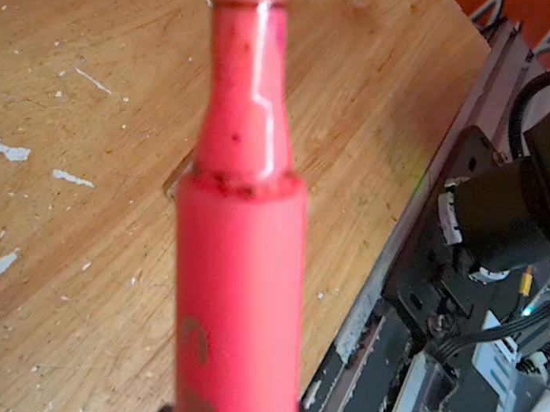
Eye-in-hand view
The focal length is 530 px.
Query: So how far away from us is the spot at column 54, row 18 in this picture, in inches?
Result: roughly 9.8 inches
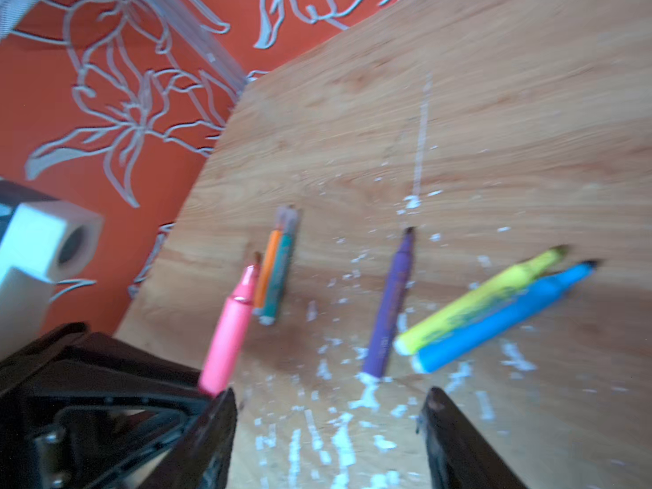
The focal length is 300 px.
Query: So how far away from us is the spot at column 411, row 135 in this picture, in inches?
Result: roughly 12.5 inches
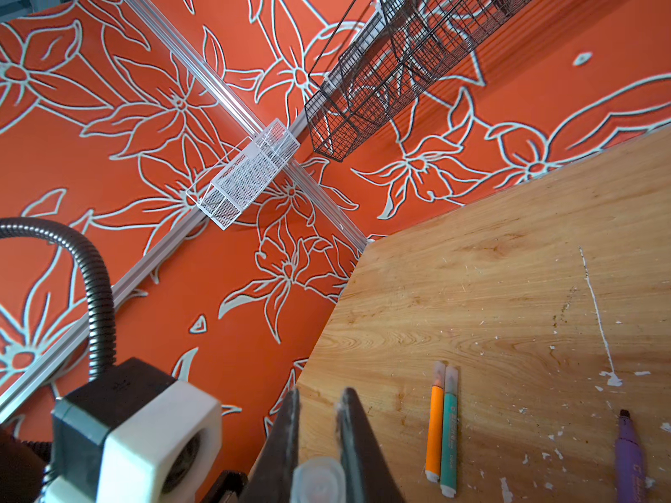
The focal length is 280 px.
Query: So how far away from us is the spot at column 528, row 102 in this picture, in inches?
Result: roughly 19.6 inches
